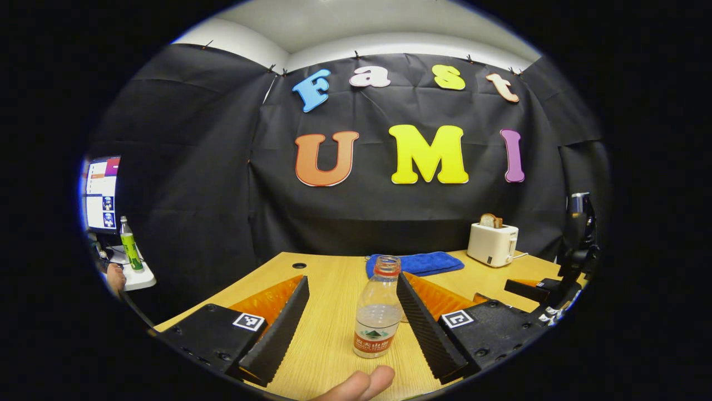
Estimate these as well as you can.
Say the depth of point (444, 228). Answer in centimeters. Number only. 65.7
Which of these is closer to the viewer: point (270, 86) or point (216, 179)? point (216, 179)
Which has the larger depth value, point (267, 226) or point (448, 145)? point (267, 226)
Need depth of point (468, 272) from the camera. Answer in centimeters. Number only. 45.8
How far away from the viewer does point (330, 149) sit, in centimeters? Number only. 73.3
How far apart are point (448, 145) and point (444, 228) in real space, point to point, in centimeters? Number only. 39.9
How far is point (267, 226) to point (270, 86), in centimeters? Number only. 96.1
